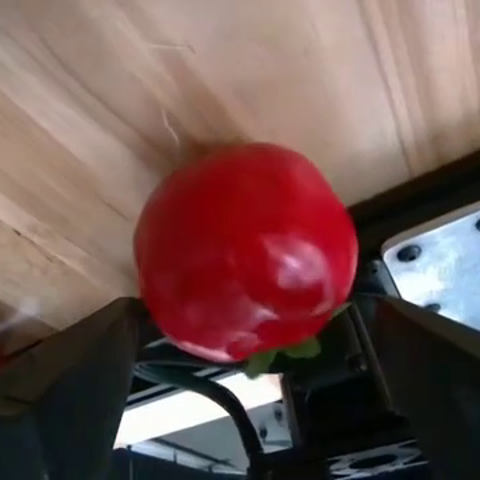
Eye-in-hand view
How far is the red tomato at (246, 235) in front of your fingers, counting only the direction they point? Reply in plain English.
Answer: Along the tool axis, the red tomato at (246, 235) sits beyond the tool tip by 0.7cm.
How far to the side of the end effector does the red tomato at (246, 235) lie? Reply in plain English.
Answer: The sideways correction needed to align the end effector with the red tomato at (246, 235) is 0.5cm left.
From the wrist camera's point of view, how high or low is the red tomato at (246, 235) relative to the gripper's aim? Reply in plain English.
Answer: In the tool frame, the up-or-down offset from the tool line to the red tomato at (246, 235) is 1.9cm up.
